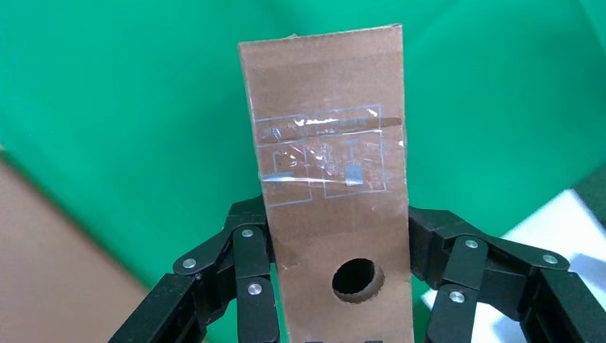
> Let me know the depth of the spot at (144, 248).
383 mm
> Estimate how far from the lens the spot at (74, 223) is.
365 mm
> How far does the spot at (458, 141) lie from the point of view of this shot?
405 mm
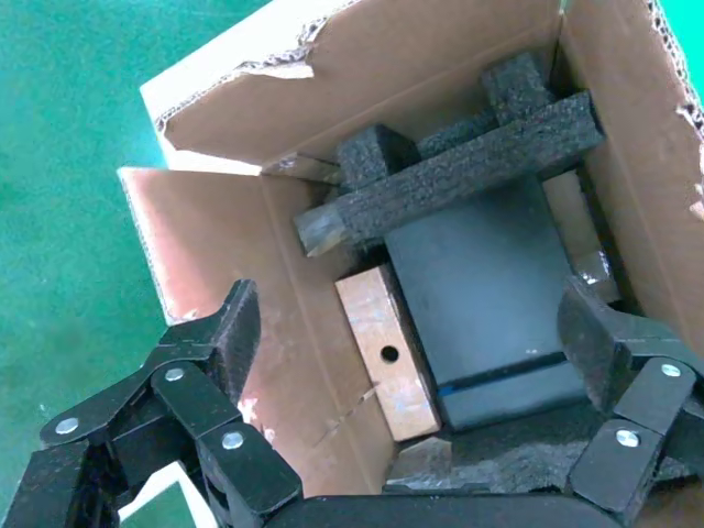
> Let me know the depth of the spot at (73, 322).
659 mm
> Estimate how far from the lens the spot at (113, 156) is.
588 mm
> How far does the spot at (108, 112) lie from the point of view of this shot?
579 mm
